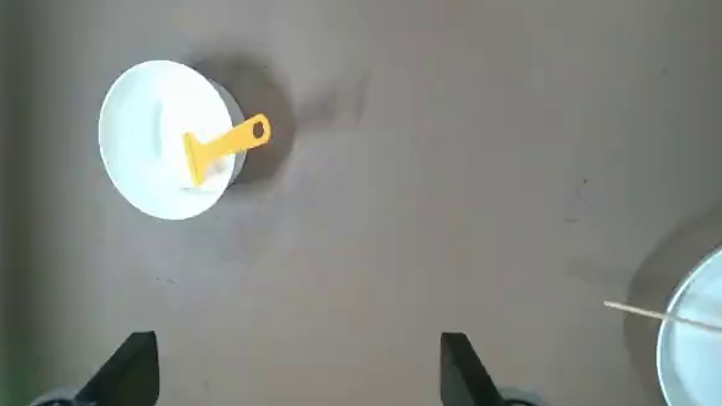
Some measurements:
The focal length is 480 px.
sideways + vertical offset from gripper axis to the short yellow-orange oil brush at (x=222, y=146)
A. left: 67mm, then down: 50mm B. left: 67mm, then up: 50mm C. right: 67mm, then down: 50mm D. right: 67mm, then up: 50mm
B. left: 67mm, then up: 50mm
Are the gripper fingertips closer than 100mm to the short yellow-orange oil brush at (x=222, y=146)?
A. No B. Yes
A. No
